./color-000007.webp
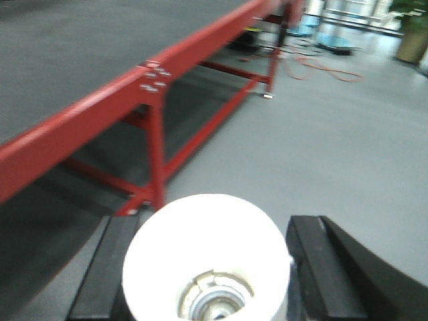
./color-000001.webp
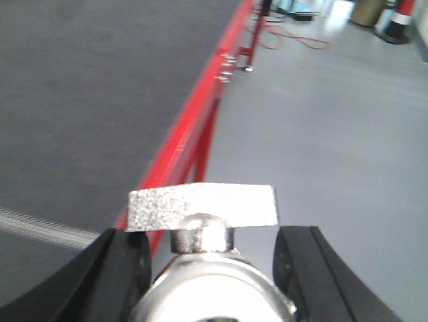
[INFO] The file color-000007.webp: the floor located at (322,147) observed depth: 1.90m
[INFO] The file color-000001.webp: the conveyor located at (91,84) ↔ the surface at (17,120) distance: 0.17m
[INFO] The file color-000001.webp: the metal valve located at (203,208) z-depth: 0.11m
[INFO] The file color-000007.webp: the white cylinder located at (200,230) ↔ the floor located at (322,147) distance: 1.87m
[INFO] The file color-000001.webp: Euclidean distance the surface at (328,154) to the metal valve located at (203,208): 1.78m
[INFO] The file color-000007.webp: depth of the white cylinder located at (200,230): 0.14m
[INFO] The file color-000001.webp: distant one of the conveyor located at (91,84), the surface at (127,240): The conveyor located at (91,84)
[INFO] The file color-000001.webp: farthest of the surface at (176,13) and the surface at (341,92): The surface at (341,92)
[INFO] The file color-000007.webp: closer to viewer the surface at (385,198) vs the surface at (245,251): The surface at (245,251)
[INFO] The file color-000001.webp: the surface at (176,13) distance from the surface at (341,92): 1.48m
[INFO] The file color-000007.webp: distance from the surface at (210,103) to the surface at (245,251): 2.12m
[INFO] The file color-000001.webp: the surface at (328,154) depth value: 1.80m
